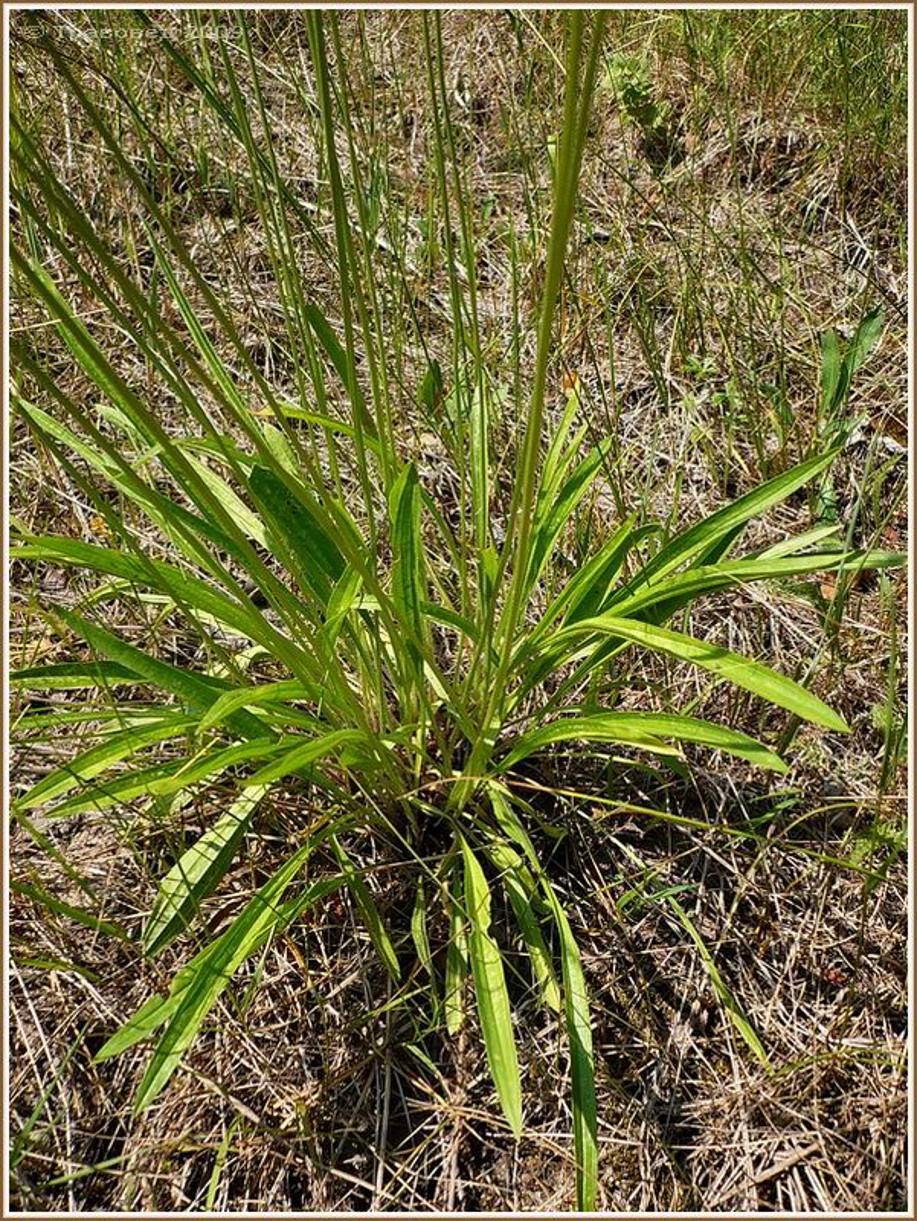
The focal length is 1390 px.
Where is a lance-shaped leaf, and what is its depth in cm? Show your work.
Position in the image: (713, 663)
Opposite edges: (563, 629), (844, 724)
Size in the image = sqrt((844 - 563)^2 + (724 - 629)^2) = 297 px
True size ≈ 14.8 cm
Distance from the camera = focal length * true size / size in the image = 1390 * 14.8 / 297 = 69.3 cm
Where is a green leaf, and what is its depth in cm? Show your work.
Position in the image: (579, 1055)
Opposite edges: (542, 875), (594, 1208)
Size in the image = sqrt((594 - 542)^2 + (1208 - 875)^2) = 337 px
True size ≈ 16.3 cm
Distance from the camera = focal length * true size / size in the image = 1390 * 16.3 / 337 = 67.2 cm
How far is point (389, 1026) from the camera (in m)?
0.723
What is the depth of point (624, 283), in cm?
100.1
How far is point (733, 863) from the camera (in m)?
0.772
